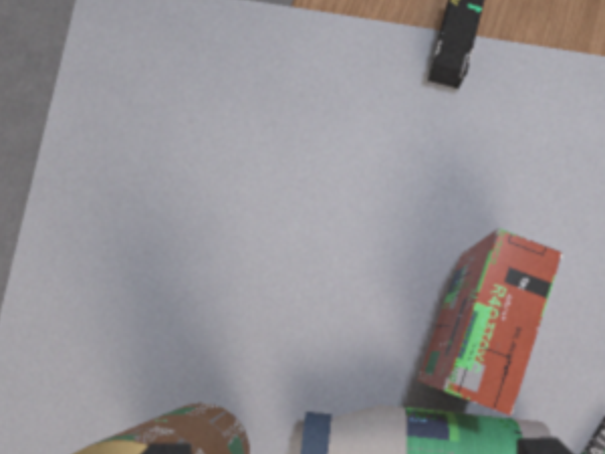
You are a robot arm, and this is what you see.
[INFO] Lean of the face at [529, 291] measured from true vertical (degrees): 90 deg
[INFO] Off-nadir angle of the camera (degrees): 12 deg
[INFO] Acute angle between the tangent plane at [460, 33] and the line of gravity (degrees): 90 deg
